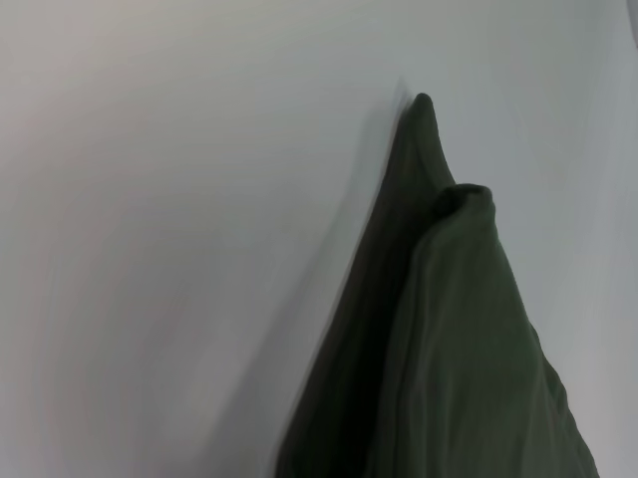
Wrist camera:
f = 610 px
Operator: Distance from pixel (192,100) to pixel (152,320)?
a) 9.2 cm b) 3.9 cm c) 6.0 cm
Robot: c
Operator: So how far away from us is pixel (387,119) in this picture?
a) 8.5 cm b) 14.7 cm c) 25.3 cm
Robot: c
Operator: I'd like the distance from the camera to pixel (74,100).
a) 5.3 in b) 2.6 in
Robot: a
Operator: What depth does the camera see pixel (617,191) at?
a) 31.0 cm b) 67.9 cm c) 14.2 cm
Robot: b
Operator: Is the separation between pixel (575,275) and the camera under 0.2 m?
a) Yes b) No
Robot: b
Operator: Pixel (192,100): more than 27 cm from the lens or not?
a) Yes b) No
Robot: b
